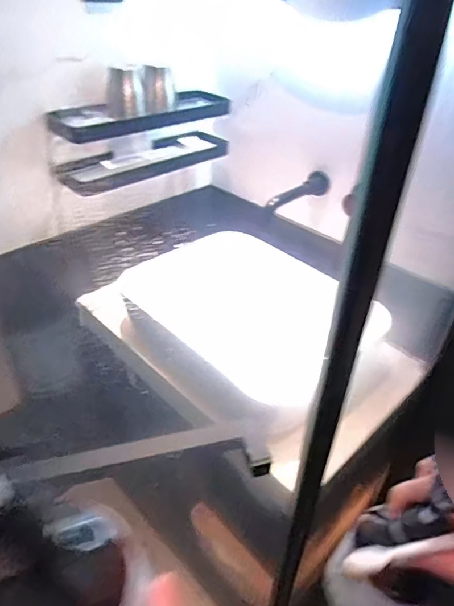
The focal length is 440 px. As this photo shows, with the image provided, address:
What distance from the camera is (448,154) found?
0.781 meters

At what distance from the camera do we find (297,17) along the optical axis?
102.8cm

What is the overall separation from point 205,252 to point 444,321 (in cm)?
60.7

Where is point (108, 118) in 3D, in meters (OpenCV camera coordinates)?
(-0.256, -0.400, 0.952)

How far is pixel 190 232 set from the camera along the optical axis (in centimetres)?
127.4

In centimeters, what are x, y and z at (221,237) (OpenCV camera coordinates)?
(-1.5, -17.6, 118.5)

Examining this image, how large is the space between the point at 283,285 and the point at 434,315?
14.39 inches

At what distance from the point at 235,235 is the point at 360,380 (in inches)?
19.38

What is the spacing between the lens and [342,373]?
102.2cm

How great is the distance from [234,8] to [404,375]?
104.7 centimetres

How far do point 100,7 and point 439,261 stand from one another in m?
0.882

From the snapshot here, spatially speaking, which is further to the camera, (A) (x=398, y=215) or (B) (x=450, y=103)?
(A) (x=398, y=215)

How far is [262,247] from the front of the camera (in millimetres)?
1167

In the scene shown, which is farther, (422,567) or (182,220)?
(182,220)

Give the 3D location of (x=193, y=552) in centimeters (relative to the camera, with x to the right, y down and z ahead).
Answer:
(-9.9, 73.8, 130.2)

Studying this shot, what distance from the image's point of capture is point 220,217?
50.10 inches

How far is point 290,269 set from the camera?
113.2 cm

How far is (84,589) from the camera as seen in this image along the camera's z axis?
0.631ft

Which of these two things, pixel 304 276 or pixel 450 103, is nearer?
pixel 450 103

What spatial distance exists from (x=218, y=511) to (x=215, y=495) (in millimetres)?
43

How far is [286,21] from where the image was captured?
1068 millimetres

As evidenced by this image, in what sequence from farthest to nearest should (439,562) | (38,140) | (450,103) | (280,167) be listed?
(280,167)
(38,140)
(450,103)
(439,562)

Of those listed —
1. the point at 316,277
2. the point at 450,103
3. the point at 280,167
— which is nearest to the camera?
the point at 450,103
